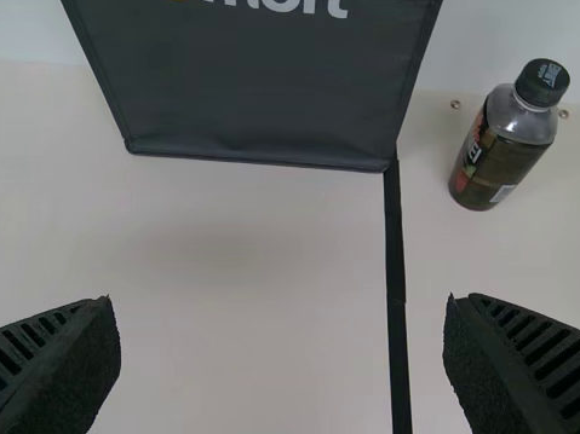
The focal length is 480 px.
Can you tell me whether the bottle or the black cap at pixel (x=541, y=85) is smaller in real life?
The black cap.
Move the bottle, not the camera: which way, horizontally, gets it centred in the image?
Left.
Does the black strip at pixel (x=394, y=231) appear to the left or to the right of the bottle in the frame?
Left.
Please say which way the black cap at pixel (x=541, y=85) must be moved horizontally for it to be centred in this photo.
Left.
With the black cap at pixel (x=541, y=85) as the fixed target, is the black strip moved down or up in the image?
Up.
